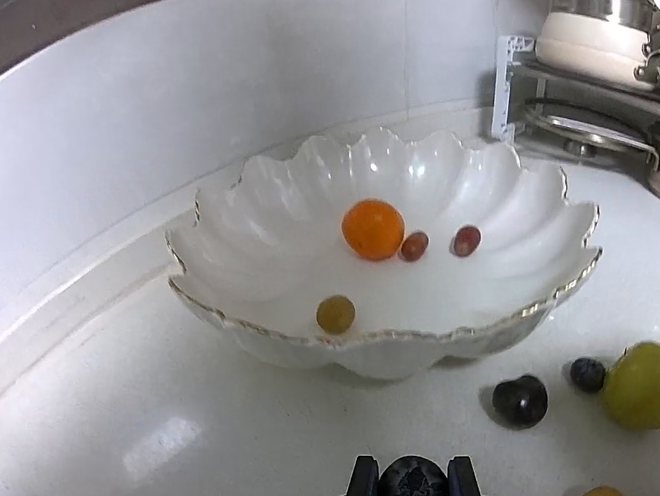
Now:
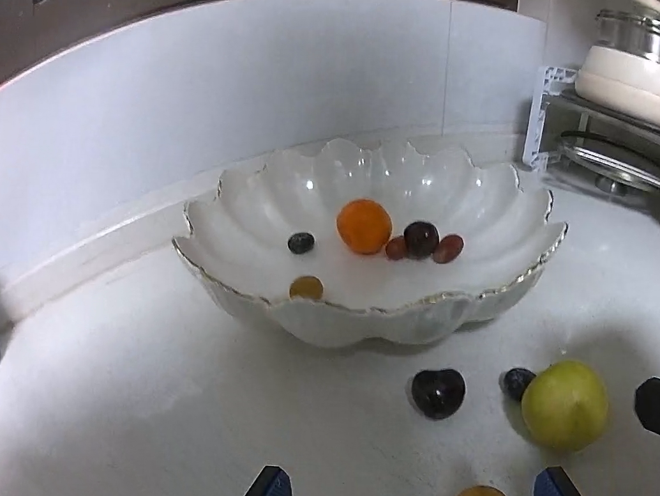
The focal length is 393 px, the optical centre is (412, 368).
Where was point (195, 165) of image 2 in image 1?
[155, 191]
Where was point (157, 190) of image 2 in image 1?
[117, 226]
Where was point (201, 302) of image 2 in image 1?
[202, 346]
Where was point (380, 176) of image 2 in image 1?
[365, 172]
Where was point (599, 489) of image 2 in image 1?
out of view
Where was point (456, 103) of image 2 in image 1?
[417, 85]
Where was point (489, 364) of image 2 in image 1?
[547, 358]
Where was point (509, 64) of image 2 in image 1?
[464, 39]
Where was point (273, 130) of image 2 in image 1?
[236, 138]
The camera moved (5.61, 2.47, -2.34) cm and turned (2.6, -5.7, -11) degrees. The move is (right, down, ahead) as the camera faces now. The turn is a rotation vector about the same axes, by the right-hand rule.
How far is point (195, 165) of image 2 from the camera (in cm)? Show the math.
In image 1: (155, 191)
Lens distortion: too large to triangulate
Estimated depth ~ 32.4 cm
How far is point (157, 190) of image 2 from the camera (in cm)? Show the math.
In image 1: (117, 226)
Lens distortion: too large to triangulate
Estimated depth ~ 31.4 cm
